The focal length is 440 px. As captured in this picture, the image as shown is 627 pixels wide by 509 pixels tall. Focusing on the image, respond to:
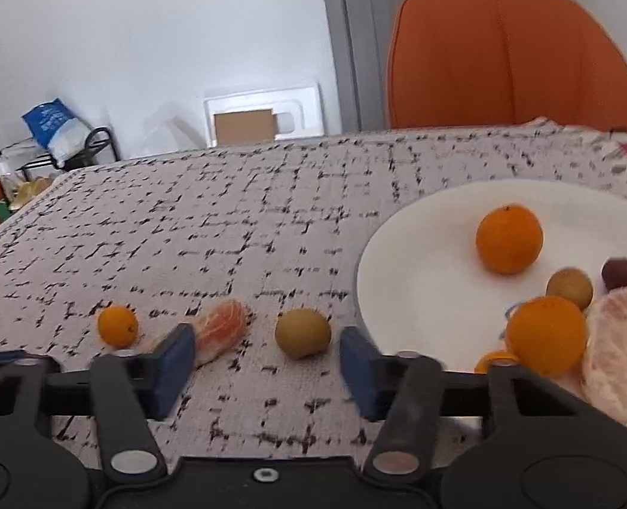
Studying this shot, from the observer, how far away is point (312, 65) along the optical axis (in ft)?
5.170

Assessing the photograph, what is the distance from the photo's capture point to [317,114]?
1.658 m

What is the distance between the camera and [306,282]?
27.5cm

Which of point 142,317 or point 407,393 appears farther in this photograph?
point 142,317

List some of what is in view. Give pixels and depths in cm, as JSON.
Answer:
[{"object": "brown fruit", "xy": [302, 333], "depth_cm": 21.8}]

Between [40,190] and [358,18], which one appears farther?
[40,190]

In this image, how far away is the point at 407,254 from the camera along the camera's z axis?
0.809 feet

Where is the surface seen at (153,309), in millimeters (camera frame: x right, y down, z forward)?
(-101, 36, 270)

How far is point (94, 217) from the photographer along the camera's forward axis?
0.399 meters

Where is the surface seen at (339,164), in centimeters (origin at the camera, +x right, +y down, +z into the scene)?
(2.5, -8.4, 41.6)

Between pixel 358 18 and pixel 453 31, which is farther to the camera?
pixel 358 18

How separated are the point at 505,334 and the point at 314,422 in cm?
9.5

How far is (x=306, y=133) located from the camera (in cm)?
169.1

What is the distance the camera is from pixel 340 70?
156.4 centimetres

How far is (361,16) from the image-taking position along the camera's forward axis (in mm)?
1444

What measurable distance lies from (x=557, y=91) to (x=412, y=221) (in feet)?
1.987

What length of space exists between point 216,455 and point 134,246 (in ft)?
0.682

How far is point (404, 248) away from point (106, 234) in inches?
10.24
